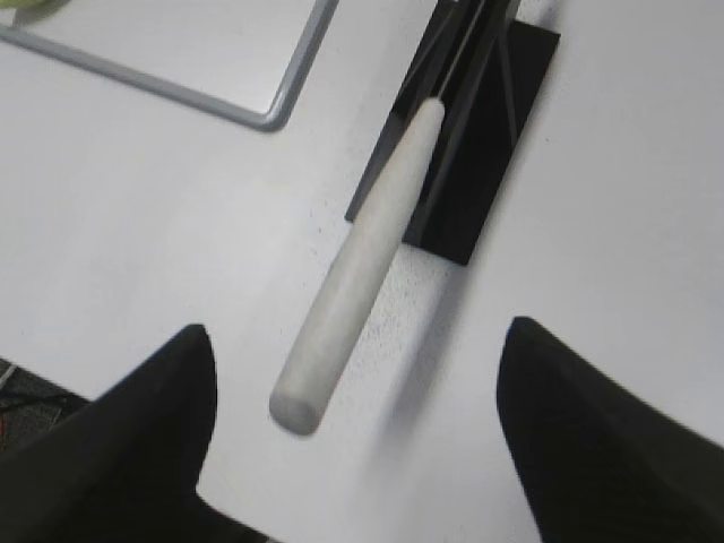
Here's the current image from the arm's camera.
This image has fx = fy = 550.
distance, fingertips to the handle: 0.059 meters.
